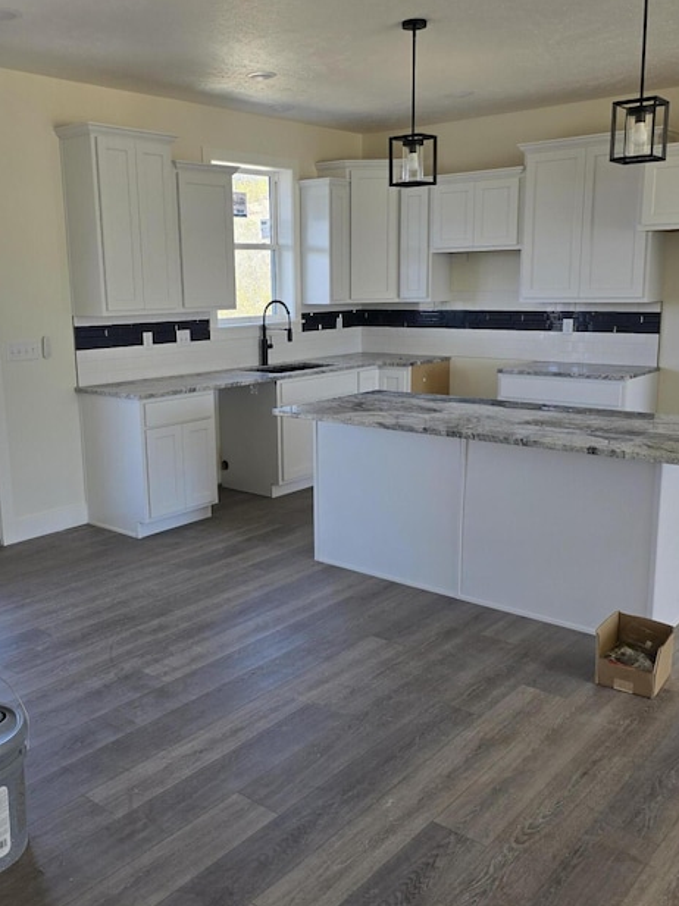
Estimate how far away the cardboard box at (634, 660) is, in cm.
321.1
